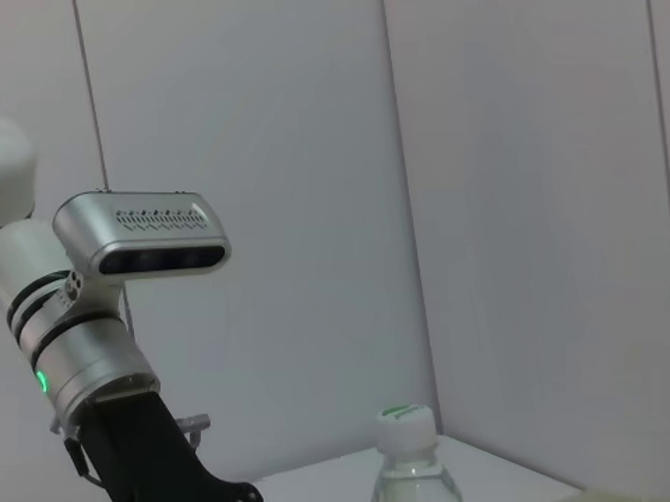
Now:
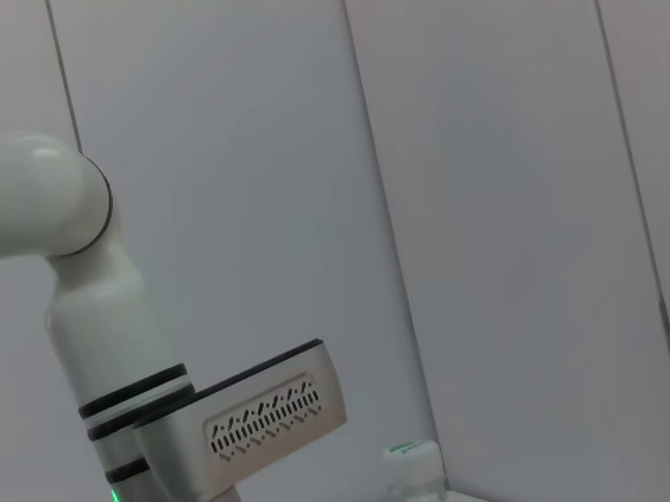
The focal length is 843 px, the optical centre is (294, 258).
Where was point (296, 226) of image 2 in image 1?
[309, 163]
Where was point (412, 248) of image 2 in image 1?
[426, 193]
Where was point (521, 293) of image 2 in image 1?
[534, 248]
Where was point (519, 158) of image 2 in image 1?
[545, 108]
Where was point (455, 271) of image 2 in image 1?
[469, 220]
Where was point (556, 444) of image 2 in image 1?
[556, 402]
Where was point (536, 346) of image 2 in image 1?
[545, 303]
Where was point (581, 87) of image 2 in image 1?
[617, 38]
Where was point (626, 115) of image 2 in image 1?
[661, 71]
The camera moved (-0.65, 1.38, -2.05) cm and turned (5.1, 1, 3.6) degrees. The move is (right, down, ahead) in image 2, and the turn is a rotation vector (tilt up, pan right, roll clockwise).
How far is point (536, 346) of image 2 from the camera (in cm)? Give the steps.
In image 1: (545, 303)
Lens distortion: small
Corrected for the turn = (545, 303) rotated by (-5.1, -1, -3.6) degrees = (536, 363)
Parallax in y = 363 - 346 = 17 px
Pixels from centre = 363 - 258 = 105 px
Depth = (focal length * move down - pixels from centre * move ahead) / parallax = (843 * 1.38 - 105 * (-2.05)) / 17 = (1163.34 - (-215.25)) / 17 = 1378.59 / 17 = 81.1 cm
